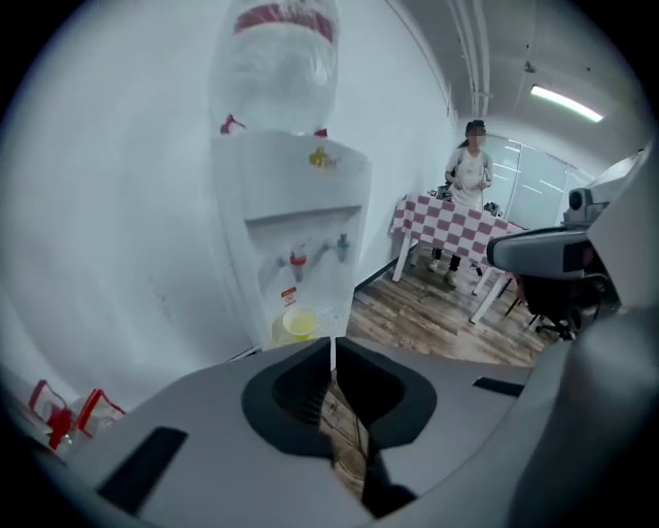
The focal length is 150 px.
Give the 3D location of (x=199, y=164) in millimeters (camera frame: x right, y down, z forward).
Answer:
(-307, -233, 262)

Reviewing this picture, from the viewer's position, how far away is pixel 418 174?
43.99 inches

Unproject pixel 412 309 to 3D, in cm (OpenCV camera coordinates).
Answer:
(60.0, 33.7, 103.5)

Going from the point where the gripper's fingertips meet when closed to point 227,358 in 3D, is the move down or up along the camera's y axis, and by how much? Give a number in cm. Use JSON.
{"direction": "down", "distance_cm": 35.4}

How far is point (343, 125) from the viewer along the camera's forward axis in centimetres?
49.4

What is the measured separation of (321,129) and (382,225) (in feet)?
2.808

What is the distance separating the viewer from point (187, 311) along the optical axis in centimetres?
36.7

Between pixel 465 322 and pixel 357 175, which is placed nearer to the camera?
pixel 357 175

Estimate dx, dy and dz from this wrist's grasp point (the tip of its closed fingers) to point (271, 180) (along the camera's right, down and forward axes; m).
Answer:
(-0.076, -0.150, 0.052)

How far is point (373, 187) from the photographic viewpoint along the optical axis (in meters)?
0.791

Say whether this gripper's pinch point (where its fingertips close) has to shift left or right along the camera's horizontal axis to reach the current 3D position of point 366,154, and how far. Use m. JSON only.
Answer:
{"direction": "right", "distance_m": 0.163}

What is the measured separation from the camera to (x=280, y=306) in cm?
30.3

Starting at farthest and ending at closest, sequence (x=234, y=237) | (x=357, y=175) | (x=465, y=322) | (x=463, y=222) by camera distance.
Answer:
(x=465, y=322)
(x=463, y=222)
(x=357, y=175)
(x=234, y=237)

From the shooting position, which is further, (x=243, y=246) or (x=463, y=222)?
(x=463, y=222)

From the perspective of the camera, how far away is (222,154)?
0.377 feet

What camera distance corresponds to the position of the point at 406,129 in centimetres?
76.3

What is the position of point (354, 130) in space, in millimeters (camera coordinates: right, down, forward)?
(105, -571, 541)

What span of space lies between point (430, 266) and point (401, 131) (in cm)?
135.2

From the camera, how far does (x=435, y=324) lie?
0.921 m

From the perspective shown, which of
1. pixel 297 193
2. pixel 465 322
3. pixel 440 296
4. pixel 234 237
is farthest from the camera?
pixel 440 296

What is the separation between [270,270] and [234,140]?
0.187 m

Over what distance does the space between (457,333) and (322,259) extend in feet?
3.760

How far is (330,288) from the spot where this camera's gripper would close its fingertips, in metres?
0.292

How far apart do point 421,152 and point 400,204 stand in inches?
21.43

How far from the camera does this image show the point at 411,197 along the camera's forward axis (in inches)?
38.73

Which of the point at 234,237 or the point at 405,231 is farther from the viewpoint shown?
the point at 405,231
